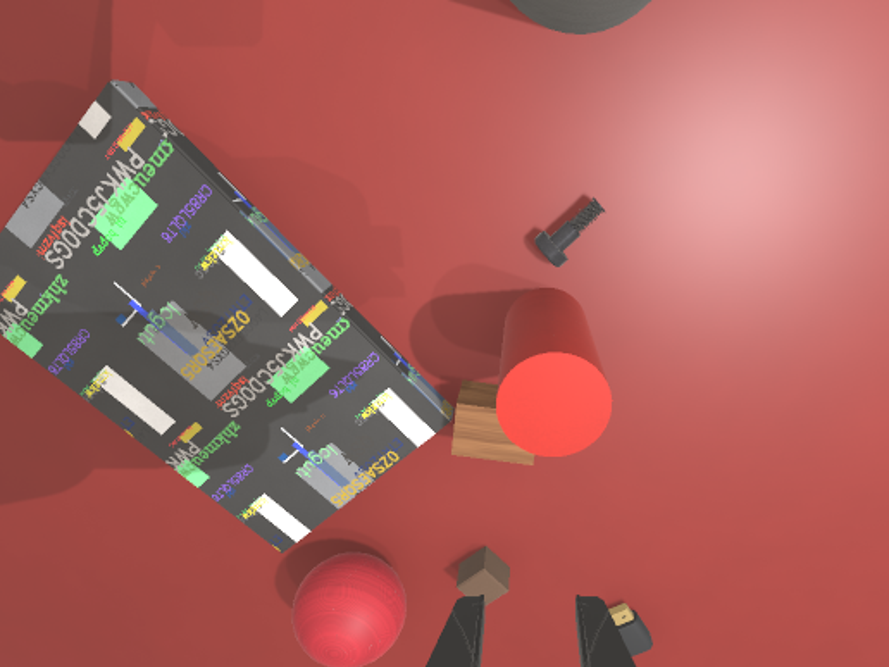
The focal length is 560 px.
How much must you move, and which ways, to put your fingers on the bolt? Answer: 1.5 cm to the right, 4.8 cm up and 14.9 cm forward from the fingertips.
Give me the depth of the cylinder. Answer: 17.3 cm.
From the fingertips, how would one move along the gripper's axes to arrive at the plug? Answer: The move is 6.0 cm to the right, 16.5 cm down and 15.4 cm forward.
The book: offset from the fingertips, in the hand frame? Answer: 14.1 cm to the left, 1.0 cm up and 14.9 cm forward to reach the book.
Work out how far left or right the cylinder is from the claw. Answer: Something like 0.7 cm to the right.
